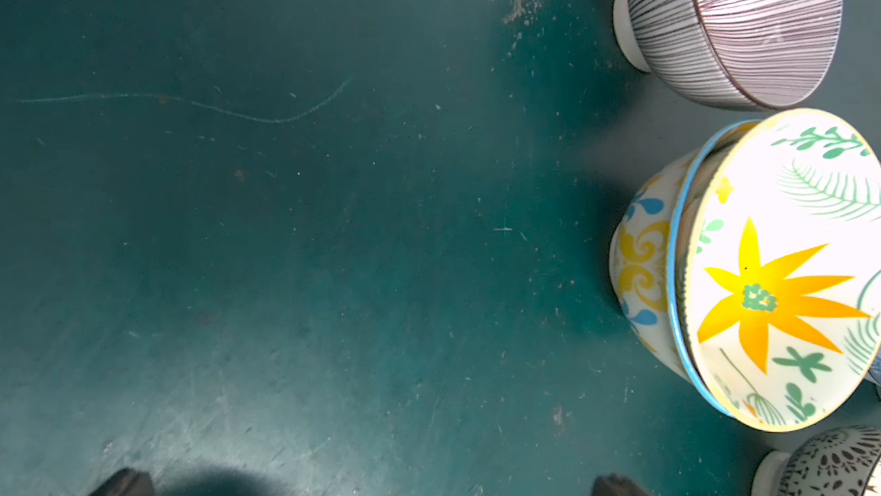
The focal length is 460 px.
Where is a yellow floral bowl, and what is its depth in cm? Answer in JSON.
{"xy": [784, 270], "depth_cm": 21.8}
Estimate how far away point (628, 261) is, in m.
0.192
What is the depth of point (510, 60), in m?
0.205
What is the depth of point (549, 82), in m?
0.213
